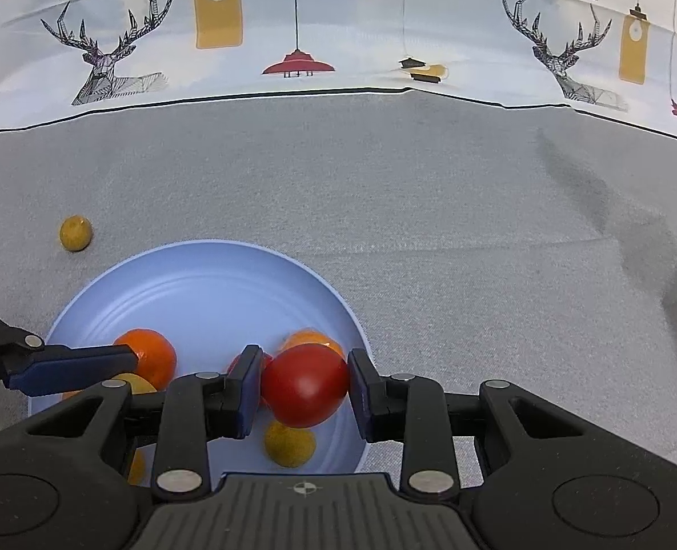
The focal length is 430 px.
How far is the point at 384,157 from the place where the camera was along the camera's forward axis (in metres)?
0.37

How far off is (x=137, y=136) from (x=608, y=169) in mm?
483

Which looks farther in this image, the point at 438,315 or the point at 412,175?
the point at 412,175

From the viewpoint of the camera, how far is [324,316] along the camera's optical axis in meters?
0.26

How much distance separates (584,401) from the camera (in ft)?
0.80

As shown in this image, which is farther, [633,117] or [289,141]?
[633,117]

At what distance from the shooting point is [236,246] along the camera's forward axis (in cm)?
27.4

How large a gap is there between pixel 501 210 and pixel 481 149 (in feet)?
0.25

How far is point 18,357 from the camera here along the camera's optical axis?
4.87 inches

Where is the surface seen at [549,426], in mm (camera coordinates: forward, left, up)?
(78, -44, -32)

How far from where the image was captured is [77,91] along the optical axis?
435 millimetres

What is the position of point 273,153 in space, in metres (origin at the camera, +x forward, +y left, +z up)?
(0.366, 0.057, 0.108)

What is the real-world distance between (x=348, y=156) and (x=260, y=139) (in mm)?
83

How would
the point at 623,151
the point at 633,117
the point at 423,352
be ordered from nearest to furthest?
1. the point at 423,352
2. the point at 623,151
3. the point at 633,117

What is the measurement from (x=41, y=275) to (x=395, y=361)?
27.5 centimetres

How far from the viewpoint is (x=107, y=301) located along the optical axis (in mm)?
254

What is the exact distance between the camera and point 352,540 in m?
0.05

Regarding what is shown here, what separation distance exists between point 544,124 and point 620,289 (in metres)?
0.21

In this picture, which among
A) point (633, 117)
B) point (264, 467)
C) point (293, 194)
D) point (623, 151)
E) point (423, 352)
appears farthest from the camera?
point (633, 117)

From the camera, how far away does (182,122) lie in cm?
39.1

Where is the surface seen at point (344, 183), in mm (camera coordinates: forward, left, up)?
(347, -6, 76)

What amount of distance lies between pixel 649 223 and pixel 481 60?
308 mm

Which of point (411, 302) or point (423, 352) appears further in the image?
point (411, 302)
